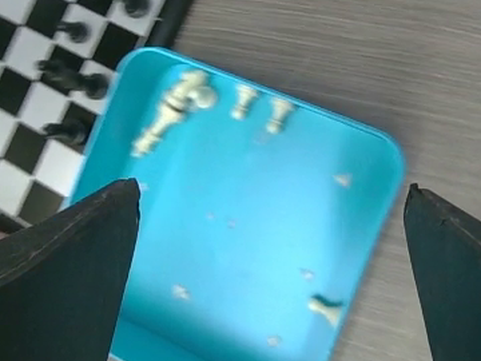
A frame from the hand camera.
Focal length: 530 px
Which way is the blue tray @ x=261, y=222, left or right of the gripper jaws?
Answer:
left
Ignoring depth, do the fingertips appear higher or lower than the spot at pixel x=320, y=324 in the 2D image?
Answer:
higher
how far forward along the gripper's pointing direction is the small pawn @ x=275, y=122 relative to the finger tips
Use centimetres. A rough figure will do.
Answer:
15cm
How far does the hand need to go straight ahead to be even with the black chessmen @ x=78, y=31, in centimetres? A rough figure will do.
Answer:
21cm
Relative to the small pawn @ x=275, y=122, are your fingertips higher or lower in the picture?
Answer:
lower
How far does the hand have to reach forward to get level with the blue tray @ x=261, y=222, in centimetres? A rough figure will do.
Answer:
10cm
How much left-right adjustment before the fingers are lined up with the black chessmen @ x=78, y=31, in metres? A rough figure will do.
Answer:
left 0.14m
